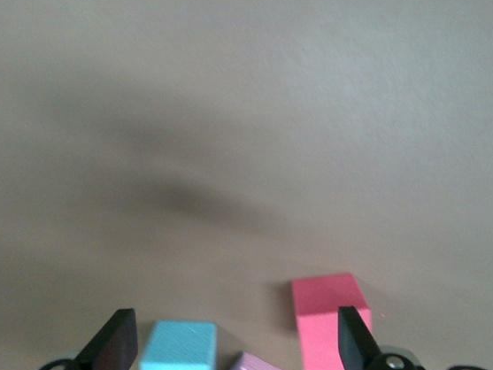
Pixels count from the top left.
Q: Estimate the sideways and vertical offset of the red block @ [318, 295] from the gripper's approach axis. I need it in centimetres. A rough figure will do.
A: 6cm right, 5cm down
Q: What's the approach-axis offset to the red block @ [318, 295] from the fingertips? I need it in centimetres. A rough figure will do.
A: 14cm
